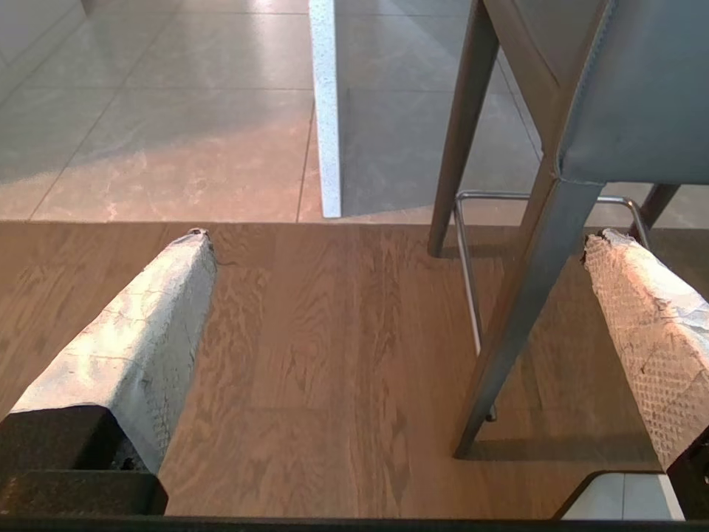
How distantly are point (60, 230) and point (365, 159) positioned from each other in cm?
72.0

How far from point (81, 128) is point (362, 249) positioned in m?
0.888

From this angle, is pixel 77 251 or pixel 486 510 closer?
pixel 486 510

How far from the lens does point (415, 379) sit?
819mm

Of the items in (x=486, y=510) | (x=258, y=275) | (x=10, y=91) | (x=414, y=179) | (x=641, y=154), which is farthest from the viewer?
(x=10, y=91)

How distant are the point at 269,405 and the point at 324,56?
0.587m

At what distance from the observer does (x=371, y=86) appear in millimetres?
1488

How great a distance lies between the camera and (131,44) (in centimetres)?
166.8

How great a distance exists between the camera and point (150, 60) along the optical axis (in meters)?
1.593

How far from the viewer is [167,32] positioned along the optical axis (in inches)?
68.36

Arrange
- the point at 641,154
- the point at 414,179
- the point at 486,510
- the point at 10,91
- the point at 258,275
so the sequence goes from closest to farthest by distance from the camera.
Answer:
the point at 641,154, the point at 486,510, the point at 258,275, the point at 414,179, the point at 10,91

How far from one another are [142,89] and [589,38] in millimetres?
1474

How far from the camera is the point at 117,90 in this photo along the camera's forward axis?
1.456 meters

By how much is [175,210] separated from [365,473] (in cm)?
71.4

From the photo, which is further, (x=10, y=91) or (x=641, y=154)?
(x=10, y=91)

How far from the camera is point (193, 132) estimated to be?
1308mm

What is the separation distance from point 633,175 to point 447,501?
540 millimetres

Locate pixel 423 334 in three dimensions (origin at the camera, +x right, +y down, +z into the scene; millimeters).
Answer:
(127, 126, 878)

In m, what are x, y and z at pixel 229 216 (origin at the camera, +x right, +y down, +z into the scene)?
(-0.280, -0.109, 1.082)

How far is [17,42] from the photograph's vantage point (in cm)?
145.9

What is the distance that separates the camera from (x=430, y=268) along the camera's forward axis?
3.235 feet

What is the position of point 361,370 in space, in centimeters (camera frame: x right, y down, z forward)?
(1.2, 18.1, 82.9)
